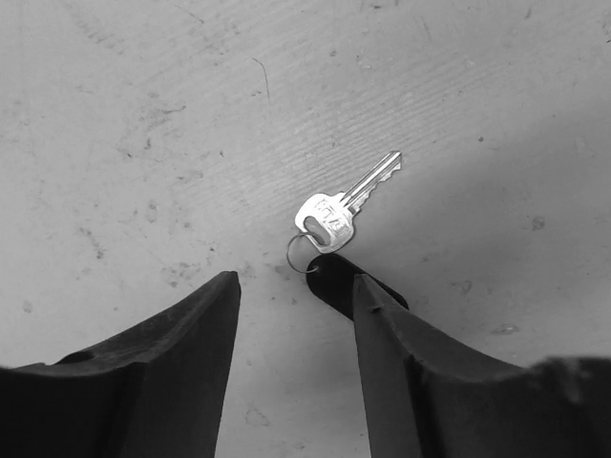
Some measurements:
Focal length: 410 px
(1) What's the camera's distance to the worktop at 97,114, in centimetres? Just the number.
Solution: 20.2
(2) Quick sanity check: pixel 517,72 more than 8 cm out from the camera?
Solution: yes
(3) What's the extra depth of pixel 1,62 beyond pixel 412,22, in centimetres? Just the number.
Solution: 5.2
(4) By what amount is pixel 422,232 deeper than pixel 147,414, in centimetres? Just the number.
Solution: 10.2
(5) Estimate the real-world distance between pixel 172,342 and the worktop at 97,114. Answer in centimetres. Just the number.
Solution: 16.0
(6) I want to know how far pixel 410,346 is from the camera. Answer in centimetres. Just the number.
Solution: 8.1
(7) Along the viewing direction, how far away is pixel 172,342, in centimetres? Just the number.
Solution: 8.3
